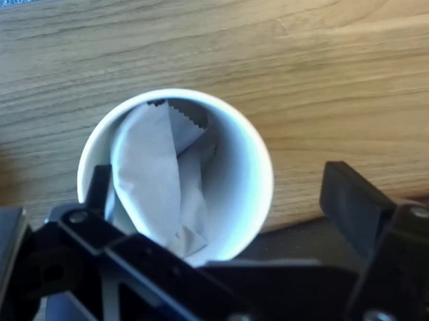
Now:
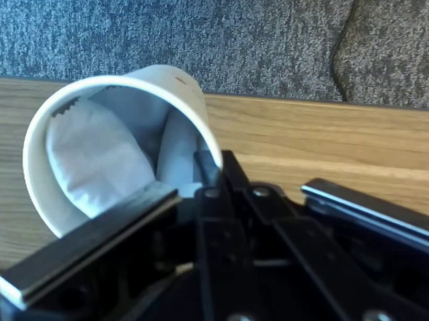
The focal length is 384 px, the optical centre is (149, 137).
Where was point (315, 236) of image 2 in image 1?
on the gripper
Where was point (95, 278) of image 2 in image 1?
on the gripper
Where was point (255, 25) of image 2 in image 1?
out of view
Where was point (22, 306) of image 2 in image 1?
on the gripper
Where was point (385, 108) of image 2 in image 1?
out of view
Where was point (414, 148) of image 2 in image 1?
out of view
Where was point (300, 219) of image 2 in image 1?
on the gripper
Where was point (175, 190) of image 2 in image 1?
moved
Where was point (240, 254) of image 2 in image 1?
on the gripper
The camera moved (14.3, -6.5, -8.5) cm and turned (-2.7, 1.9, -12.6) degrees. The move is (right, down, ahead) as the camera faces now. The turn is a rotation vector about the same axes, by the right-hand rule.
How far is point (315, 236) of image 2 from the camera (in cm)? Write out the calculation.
Same point in image 1: it moves with the camera, so can't triangulate
Depth ≈ 9.7 cm
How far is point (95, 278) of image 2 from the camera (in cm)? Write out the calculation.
Same point in image 1: it moves with the camera, so can't triangulate
Depth ≈ 9.3 cm
